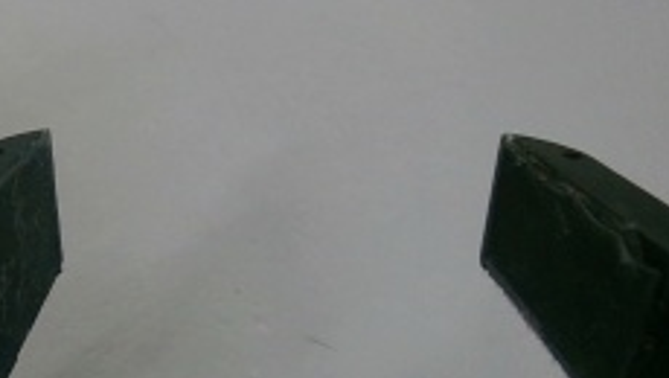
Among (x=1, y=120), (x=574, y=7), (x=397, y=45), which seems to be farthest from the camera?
(x=574, y=7)

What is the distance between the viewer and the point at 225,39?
0.20m

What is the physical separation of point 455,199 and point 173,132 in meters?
0.09

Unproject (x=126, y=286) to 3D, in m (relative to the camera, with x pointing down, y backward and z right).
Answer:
(0.023, -0.146, -0.050)

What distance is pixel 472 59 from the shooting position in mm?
232

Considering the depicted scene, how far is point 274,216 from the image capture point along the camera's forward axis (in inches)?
6.71

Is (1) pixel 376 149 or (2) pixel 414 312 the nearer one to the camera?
(2) pixel 414 312

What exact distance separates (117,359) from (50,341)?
1.5 cm

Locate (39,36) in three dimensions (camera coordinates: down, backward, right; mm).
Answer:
(-45, -174, -86)

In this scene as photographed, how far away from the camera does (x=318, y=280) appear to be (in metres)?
0.17

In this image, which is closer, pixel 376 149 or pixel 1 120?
pixel 1 120

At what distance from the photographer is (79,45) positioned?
0.18 metres

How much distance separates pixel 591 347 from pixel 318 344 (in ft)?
0.26

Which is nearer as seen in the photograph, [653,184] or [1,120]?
[1,120]

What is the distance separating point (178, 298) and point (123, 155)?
4.3 centimetres

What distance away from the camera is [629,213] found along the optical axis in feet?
0.29

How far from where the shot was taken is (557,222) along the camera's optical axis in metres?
0.10

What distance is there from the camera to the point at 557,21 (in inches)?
10.21

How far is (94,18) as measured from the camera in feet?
0.60

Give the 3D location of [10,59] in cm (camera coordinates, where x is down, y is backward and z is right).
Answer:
(-3.7, -16.6, -9.1)

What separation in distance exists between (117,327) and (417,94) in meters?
0.12

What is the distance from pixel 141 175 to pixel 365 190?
64 mm

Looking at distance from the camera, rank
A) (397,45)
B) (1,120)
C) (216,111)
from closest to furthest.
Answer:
(1,120) < (216,111) < (397,45)
